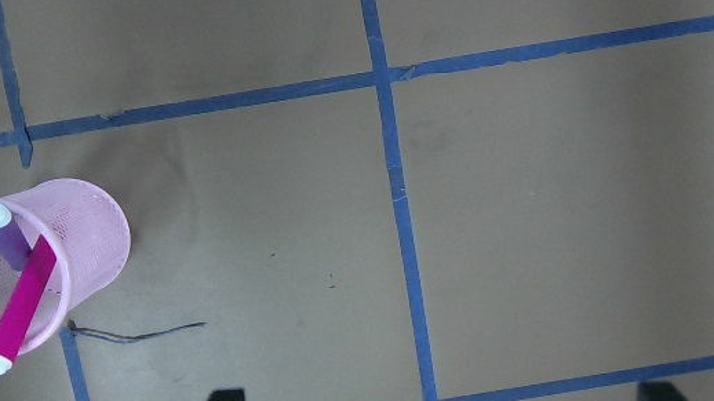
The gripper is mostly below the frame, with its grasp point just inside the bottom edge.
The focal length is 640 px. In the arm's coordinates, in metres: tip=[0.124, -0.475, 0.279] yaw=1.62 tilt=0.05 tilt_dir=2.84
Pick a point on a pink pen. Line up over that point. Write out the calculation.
Pink pen: pixel (3, 349)
Where the gripper would land: (402, 224)
Gap right in the picture ≈ -0.209 m
Gap up in the picture ≈ -0.041 m
Picture right, in the arm's axes = (cos(yaw), sin(yaw)) = (cos(1.62), sin(1.62)) = (-0.049, 0.999)
Picture up, in the arm's axes = (-sin(yaw), cos(yaw)) = (-0.999, -0.049)
Move = gap right * picture right + gap up * picture up = -0.209 * (-0.049, 0.999) + (-0.041) * (-0.999, -0.049) = (0.051, -0.207) m
Goal = tip + move = (0.124, -0.475) + (0.051, -0.207) = (0.175, -0.682) m
Length of the move = sqrt(0.051^2 + (-0.207)^2) = 0.213 m
Already lined up (within 0.02 m)? 0.213 >= 0.02, so no
